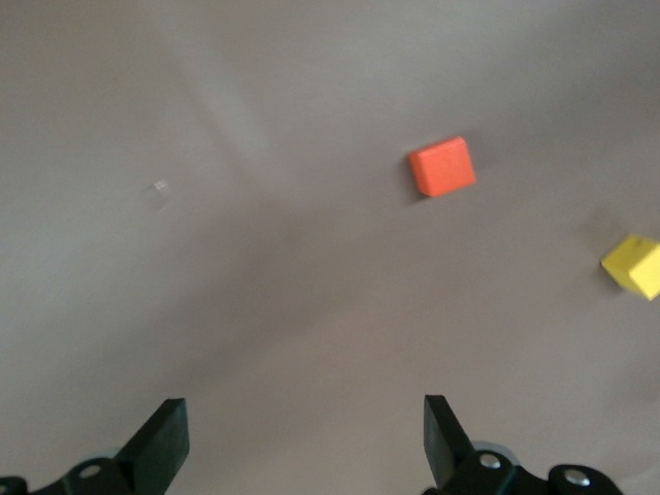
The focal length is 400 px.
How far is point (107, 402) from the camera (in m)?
0.508
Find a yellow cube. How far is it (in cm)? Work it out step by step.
Location: (633, 262)
Edge pixels: (630, 235), (630, 290)
Apparent span = 290 - 235 = 55 px
Real span ≈ 6.7 cm
Distance from the camera = focal length * real span / apparent span = 400 * 6.7 / 55 = 48.7 cm
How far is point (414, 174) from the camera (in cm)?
45.8
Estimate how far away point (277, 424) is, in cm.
53.3
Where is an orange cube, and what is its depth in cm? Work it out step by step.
Location: (440, 165)
Edge pixels: (414, 177), (470, 158)
Apparent span = sqrt((470 - 414)^2 + (177 - 158)^2) = 59 px
Real span ≈ 6.0 cm
Distance from the camera = focal length * real span / apparent span = 400 * 6.0 / 59 = 40.7 cm
